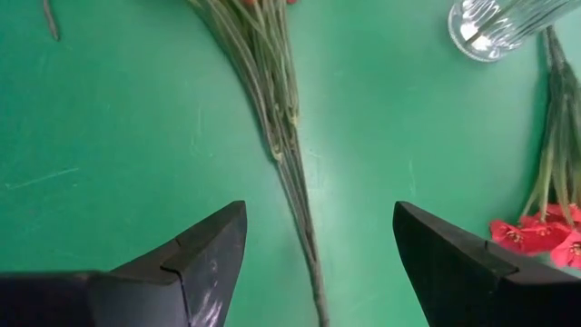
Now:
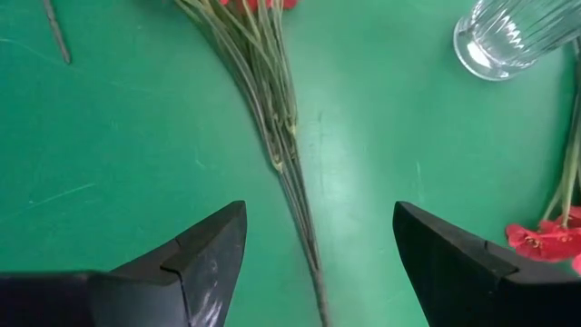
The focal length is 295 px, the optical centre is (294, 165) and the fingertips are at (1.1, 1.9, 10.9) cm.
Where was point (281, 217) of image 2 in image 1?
[279, 208]
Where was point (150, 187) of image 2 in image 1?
[142, 173]
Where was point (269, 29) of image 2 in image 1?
[273, 18]
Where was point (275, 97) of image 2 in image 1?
[277, 86]
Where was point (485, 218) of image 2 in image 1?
[470, 213]
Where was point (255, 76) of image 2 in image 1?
[258, 64]
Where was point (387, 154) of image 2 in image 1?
[380, 148]
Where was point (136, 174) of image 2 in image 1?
[127, 159]
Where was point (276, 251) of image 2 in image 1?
[273, 243]
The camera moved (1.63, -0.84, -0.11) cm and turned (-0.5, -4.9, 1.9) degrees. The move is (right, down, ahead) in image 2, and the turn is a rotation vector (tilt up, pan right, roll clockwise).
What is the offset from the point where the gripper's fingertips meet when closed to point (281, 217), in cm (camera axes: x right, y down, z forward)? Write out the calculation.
Same point in image 1: (279, 208)
Lens distortion: small
Corrected for the turn = (279, 208) rotated by (0.5, 4.9, -1.9) degrees = (306, 205)
Disparity in x = 306 - 281 = 25 px
Pixels from centre = 306 - 294 = 12 px
Depth = (focal length · move right - pixels from centre · move ahead) / disparity = (295 · 1.63 - 12 · (-0.11)) / 25 = (480.85 - (-1.32)) / 25 = 482.17 / 25 = 19.3 cm
Right of the camera = (x - centre x) · depth / focal length = (281 - 294) · 19.3 / 295 = -0.9 cm
Down from the camera = (y - centre y) · depth / focal length = (217 - 165) · 19.3 / 295 = 3.4 cm
From the fingertips = (right, down, depth) - fingertips = (-0.9, 3.4, 19.3) - (1.1, 1.9, 10.9) = (-2.0, 1.5, 8.4) cm
Would the fingertips close on that exact spot? no
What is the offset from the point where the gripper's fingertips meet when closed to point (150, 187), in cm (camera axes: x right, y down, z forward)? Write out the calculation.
Same point in image 1: (142, 173)
Lens distortion: small
Corrected for the turn = (142, 173) rotated by (0.5, 4.9, -1.9) degrees = (173, 175)
Disparity in x = 173 - 150 = 23 px
Pixels from centre = 173 - 294 = -121 px
Depth = (focal length · move right - pixels from centre · move ahead) / disparity = (295 · 1.63 - (-121) · (-0.11)) / 23 = (480.85 - 13.31) / 23 = 467.54 / 23 = 20.3 cm
Right of the camera = (x - centre x) · depth / focal length = (150 - 294) · 20.3 / 295 = -9.9 cm
Down from the camera = (y - centre y) · depth / focal length = (187 - 165) · 20.3 / 295 = 1.5 cm
From the fingertips = (right, down, depth) - fingertips = (-9.9, 1.5, 20.3) - (1.1, 1.9, 10.9) = (-11.0, -0.4, 9.4) cm
Would the fingertips close on that exact spot? no
